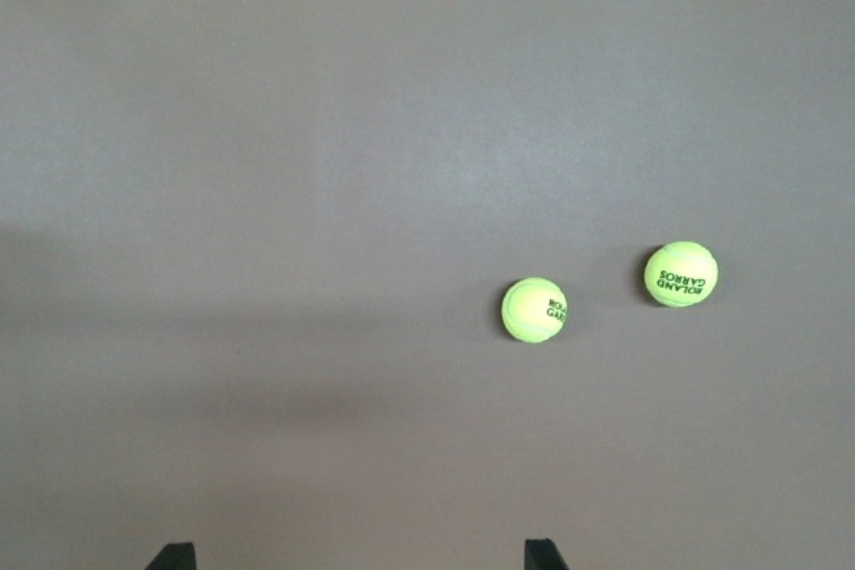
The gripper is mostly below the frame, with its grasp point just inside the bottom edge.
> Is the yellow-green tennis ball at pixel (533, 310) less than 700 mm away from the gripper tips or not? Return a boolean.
True
